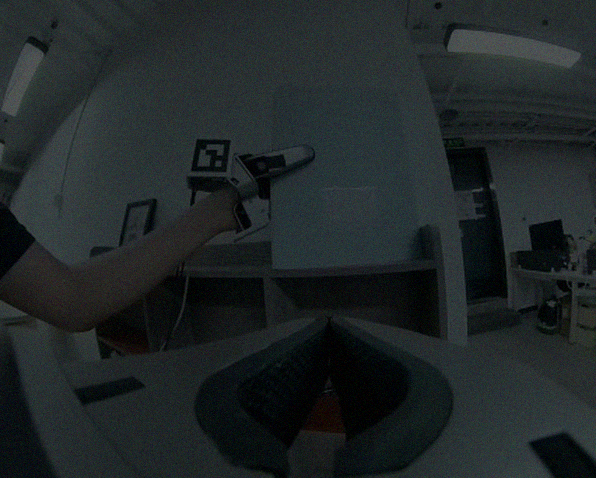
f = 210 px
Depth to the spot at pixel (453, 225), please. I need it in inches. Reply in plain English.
The camera is 13.9 inches from the spot at pixel (453, 225).

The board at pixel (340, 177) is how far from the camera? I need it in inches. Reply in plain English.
Roughly 12.6 inches from the viewpoint.

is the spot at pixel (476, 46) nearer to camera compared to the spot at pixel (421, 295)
No

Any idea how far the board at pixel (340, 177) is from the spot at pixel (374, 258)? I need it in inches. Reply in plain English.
Best guess: 5.5 inches.

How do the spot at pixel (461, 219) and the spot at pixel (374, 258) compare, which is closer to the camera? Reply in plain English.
The spot at pixel (374, 258), by the look of it.

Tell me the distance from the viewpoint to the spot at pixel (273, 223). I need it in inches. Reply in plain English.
Around 12.8 inches.

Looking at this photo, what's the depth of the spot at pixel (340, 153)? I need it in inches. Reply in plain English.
The camera is 12.7 inches from the spot at pixel (340, 153).

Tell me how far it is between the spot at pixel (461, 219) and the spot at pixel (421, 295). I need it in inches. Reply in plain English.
Roughly 124.5 inches.

